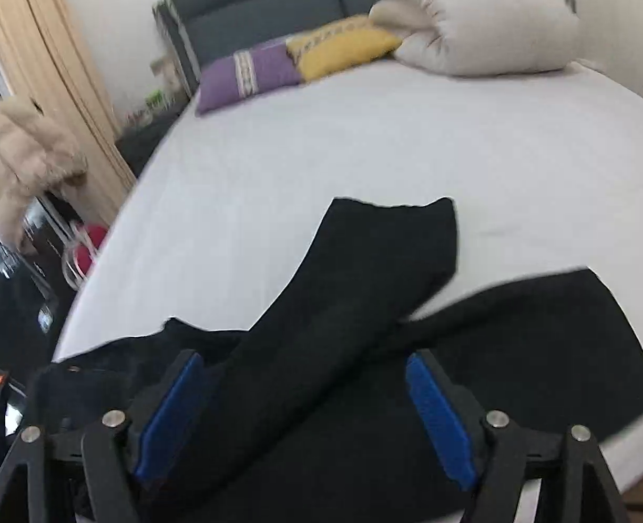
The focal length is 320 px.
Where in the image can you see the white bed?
(408, 154)

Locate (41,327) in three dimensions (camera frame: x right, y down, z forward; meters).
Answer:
(-1.385, 0.324, 1.138)

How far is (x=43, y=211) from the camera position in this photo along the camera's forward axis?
1136 millimetres

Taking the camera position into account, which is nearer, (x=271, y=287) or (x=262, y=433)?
(x=262, y=433)

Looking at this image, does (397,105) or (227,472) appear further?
(397,105)

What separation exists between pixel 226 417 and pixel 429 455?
0.561 ft

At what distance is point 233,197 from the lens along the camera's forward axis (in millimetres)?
576

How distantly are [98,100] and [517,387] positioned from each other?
2.160 m

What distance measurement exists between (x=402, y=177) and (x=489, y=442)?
47.4 cm

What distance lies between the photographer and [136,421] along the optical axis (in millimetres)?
68

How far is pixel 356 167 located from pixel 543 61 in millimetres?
823

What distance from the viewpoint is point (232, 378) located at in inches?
10.75

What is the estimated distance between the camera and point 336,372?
0.876 ft

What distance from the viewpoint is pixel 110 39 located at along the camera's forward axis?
1304 millimetres

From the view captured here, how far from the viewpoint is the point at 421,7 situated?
2.374 feet

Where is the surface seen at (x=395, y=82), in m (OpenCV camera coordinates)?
(0.221, -0.521, 0.828)

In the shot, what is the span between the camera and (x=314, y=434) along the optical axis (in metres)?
0.242

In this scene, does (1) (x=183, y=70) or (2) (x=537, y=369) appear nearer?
(2) (x=537, y=369)
